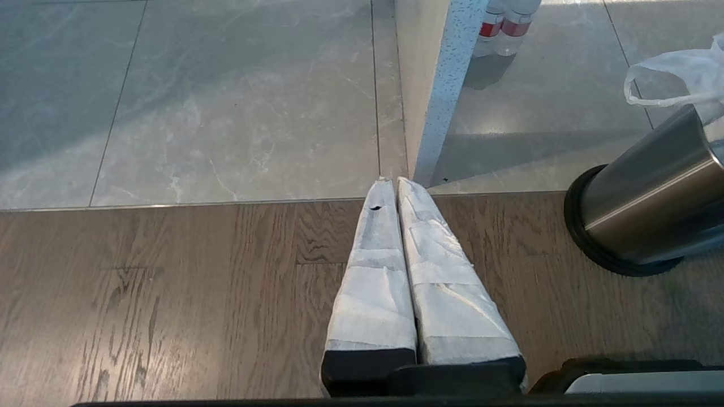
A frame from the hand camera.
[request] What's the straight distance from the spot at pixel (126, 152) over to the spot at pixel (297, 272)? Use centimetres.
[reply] about 48.6 centimetres
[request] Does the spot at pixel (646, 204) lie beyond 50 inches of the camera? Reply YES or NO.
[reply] NO
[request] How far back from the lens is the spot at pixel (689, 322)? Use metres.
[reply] about 0.661 metres
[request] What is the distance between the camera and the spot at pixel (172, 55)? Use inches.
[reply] about 36.8 inches
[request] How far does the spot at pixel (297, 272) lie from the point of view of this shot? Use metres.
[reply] about 0.710 metres
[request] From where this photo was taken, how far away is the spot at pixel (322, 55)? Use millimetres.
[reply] about 924 millimetres
